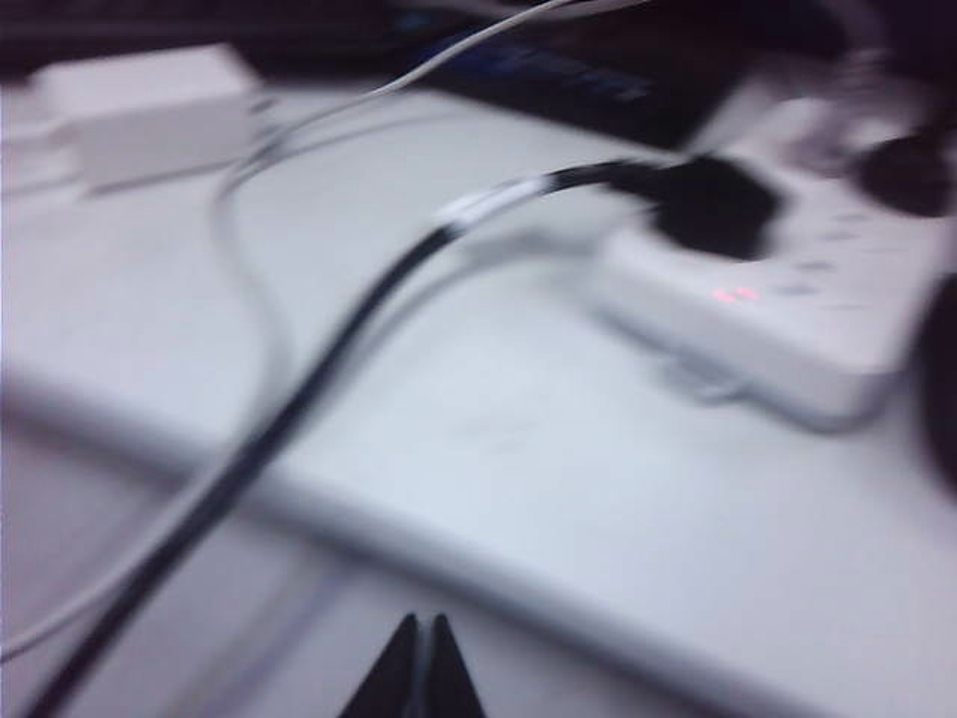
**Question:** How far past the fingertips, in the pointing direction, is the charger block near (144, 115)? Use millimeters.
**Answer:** ~192 mm.

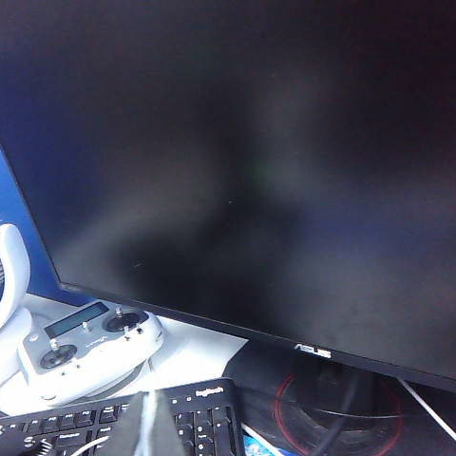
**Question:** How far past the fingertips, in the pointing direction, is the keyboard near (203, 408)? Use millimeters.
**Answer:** ~224 mm.

